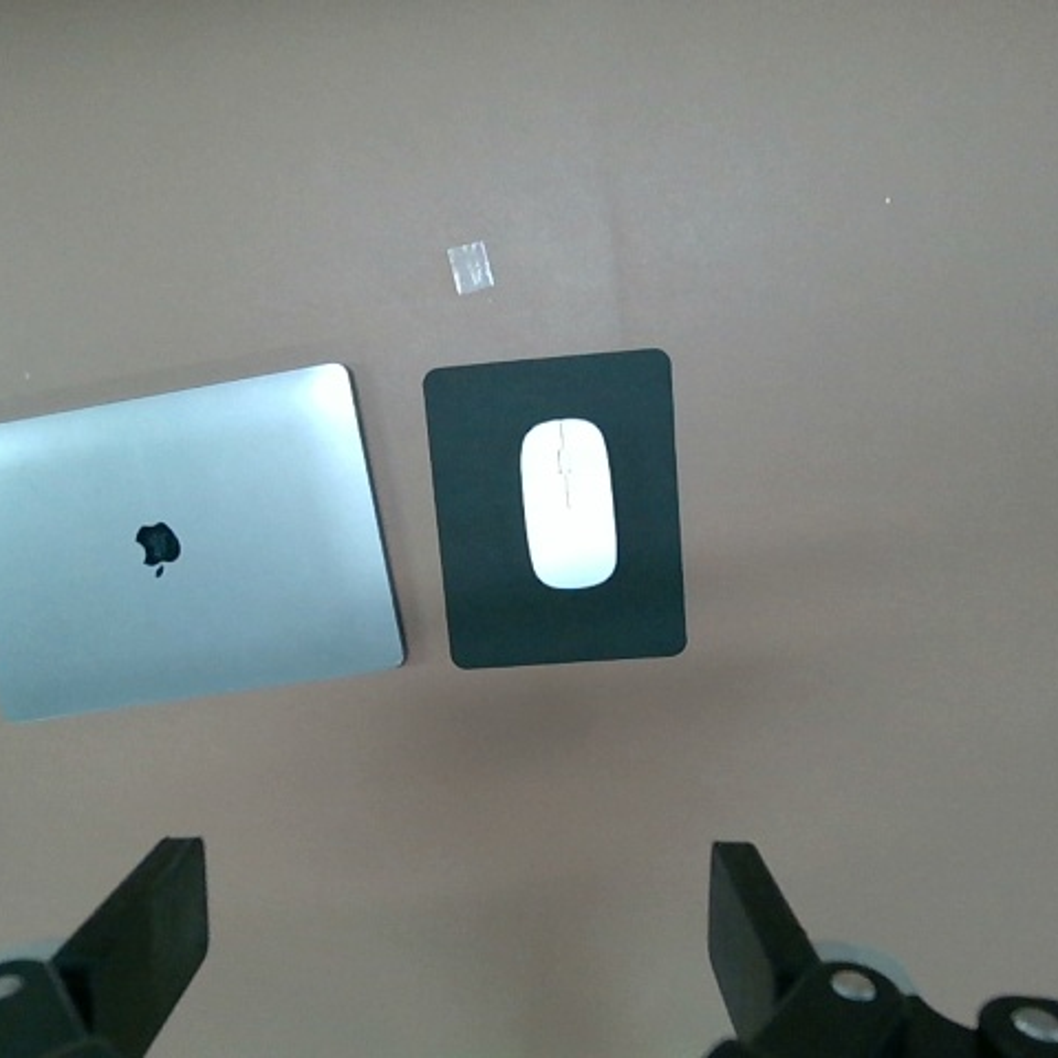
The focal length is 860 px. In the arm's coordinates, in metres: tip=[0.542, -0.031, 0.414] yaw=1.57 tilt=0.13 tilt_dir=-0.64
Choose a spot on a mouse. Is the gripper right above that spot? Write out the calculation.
Mouse: at (567, 494)
Spot straight below the gripper: (547, 511)
Offset right in the image ≈ 0.014 m
Offset up in the image ≈ 0.011 m
Image right, in the arm's axes = (cos(yaw), sin(yaw)) = (cos(1.57), sin(1.57)) = (0.001, 1.000)
Image up, in the arm's axes = (-sin(yaw), cos(yaw)) = (-1.000, 0.001)
Move = offset right × image right + offset up × image up = 0.014 × (0.001, 1.000) + 0.011 × (-1.000, 0.001) = (-0.011, 0.014) m
Target = tip + move = (0.542, -0.031) + (-0.011, 0.014) = (0.531, -0.017) m
Length of the move = √((-0.011)² + 0.014²) = 0.018 m
Lined up (within 0.02 m)? 0.018 < 0.02, so yes
